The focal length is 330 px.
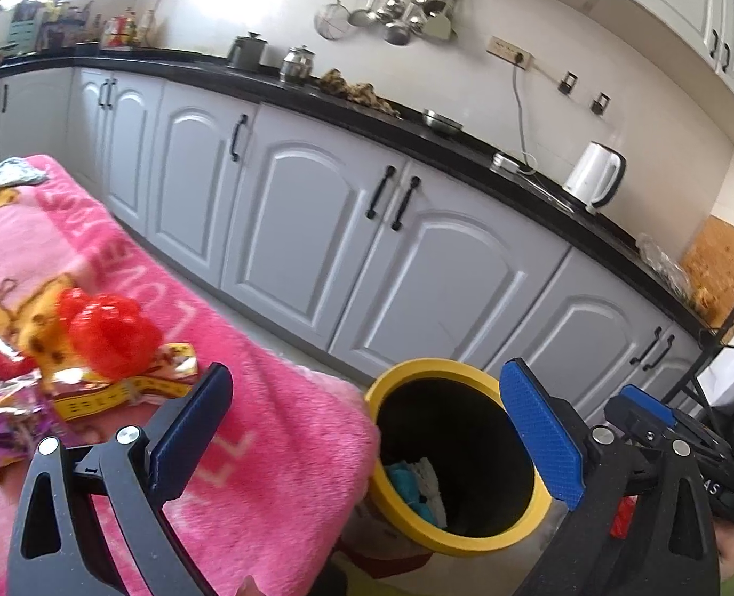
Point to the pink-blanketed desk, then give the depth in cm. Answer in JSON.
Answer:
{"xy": [266, 451], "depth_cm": 20.8}

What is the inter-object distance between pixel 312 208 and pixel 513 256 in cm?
47.1

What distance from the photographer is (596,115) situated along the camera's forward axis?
2.732 feet

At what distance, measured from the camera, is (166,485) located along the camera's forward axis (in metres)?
0.062

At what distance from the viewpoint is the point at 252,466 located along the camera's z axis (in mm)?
196

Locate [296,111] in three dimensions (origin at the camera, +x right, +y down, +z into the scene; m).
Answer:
(-0.160, -0.421, 0.647)

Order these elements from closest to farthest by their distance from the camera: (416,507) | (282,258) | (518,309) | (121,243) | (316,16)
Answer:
(121,243), (416,507), (518,309), (282,258), (316,16)

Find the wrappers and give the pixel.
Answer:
[112,381]

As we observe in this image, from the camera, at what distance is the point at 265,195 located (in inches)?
30.47

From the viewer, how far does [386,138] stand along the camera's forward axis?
61.1 cm

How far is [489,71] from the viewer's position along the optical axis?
2.942ft

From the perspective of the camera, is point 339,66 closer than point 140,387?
No

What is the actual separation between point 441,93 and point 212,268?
99.5 cm

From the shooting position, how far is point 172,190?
2.862 ft

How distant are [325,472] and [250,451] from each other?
56 millimetres

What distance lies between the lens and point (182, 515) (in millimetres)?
148

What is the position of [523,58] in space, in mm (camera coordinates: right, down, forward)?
(562, -833, 833)

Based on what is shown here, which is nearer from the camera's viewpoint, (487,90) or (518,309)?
(518,309)

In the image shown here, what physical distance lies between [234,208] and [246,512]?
2.652ft
